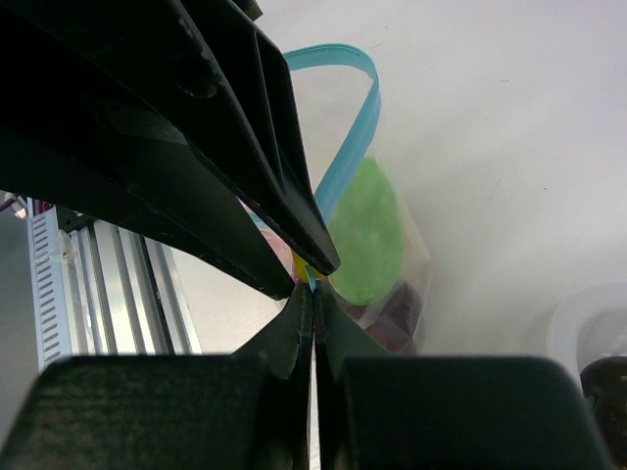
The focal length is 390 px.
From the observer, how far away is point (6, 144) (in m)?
0.08

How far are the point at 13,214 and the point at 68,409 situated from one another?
607 millimetres

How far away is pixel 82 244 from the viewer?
0.45m

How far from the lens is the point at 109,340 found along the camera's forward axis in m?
0.39

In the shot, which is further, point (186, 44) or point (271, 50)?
point (271, 50)

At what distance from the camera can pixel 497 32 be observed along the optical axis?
1.372 feet

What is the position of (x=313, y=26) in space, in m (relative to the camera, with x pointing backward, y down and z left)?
(-0.496, -0.276, 0.006)

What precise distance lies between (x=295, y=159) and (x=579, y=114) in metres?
0.35

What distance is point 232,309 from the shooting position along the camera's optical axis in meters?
0.37

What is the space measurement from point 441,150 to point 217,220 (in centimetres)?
30.9

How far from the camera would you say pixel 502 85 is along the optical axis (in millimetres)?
390

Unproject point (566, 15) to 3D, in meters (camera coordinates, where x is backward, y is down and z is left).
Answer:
(-0.404, -0.239, -0.265)

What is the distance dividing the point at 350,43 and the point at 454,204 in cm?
25.1

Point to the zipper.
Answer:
[345, 161]

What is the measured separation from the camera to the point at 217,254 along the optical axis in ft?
0.38

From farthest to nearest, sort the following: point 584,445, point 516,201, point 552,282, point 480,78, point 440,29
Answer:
point 440,29
point 480,78
point 516,201
point 552,282
point 584,445

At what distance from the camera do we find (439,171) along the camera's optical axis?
36.9 centimetres

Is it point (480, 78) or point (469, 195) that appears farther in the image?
point (480, 78)
